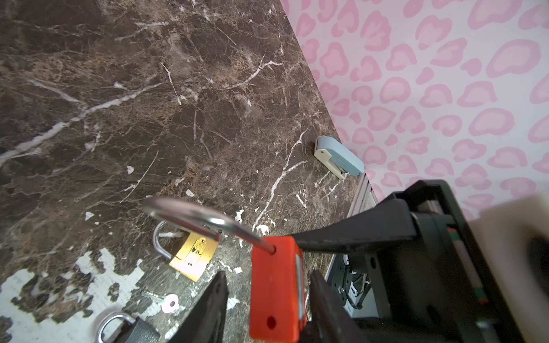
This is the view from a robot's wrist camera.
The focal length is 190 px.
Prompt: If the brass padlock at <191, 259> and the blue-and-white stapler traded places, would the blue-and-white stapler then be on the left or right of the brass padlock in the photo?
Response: left

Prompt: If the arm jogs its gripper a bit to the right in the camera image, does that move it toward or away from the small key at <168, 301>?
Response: away from

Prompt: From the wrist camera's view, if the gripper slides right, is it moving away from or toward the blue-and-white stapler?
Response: toward

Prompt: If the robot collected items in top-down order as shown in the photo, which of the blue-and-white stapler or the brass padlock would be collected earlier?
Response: the blue-and-white stapler

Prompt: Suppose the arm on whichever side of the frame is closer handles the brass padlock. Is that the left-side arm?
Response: yes

